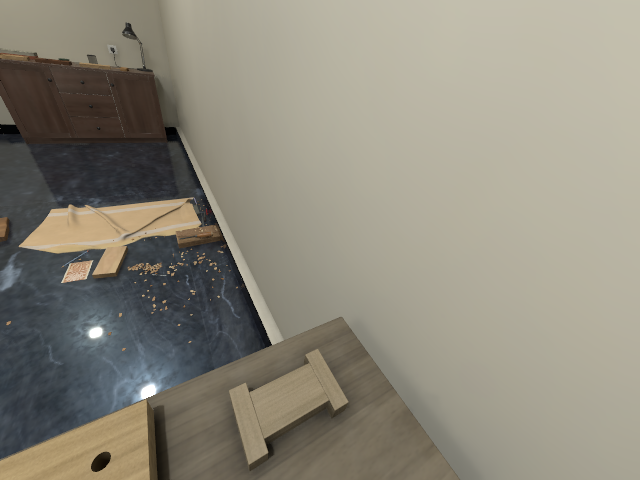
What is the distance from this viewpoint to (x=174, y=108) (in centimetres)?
361.2

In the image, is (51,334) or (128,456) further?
(51,334)

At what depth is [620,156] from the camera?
0.21 metres

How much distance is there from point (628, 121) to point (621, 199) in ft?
0.20

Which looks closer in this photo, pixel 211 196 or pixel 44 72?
pixel 211 196

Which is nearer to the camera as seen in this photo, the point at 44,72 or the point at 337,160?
the point at 337,160

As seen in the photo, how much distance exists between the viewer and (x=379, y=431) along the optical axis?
1.178 feet

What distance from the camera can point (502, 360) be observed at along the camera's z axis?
1.061ft

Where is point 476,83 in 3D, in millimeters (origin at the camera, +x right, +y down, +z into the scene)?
(179, -179, 287)

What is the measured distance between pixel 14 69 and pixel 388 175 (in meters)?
4.05

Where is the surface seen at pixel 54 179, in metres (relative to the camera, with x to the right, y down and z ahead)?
(-2.427, -0.553, 2.291)

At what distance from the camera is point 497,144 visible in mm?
281

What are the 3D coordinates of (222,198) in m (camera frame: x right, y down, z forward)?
(-0.718, -0.306, 1.845)

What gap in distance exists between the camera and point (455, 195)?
334 millimetres

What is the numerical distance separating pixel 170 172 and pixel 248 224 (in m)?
1.99

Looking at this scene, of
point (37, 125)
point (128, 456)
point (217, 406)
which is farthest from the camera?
point (37, 125)

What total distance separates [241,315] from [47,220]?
169.5 cm

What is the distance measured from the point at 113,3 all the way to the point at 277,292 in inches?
155.92

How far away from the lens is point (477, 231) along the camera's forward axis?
318mm

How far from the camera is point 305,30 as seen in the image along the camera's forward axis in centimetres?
55.0

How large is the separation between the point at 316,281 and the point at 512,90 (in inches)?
23.78

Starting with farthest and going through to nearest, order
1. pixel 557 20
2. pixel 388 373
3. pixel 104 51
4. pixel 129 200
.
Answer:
pixel 104 51 > pixel 129 200 > pixel 388 373 > pixel 557 20

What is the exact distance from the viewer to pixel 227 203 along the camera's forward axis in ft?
5.63
